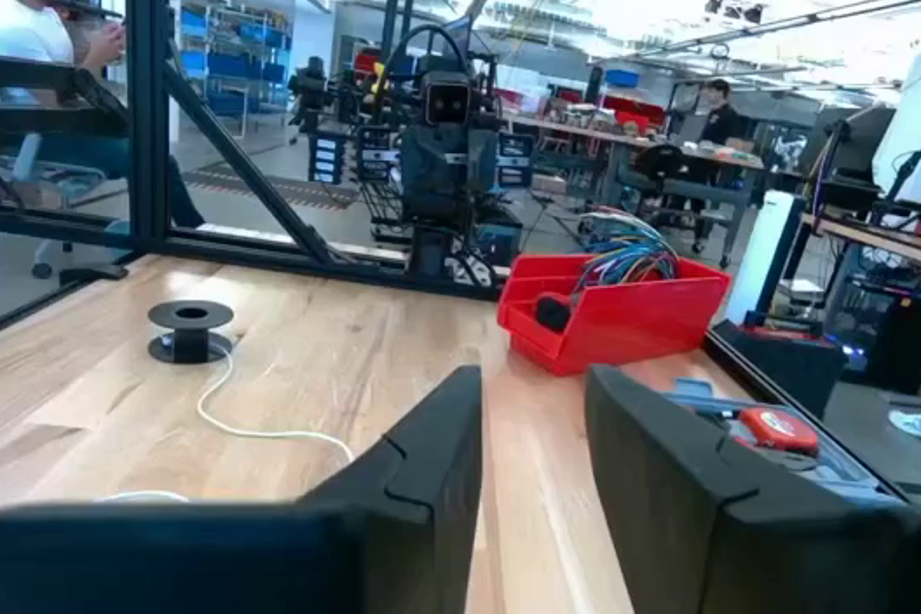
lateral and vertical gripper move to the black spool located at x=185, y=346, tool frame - 25 cm to the left, then 14 cm down
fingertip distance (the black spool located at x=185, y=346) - 44 cm
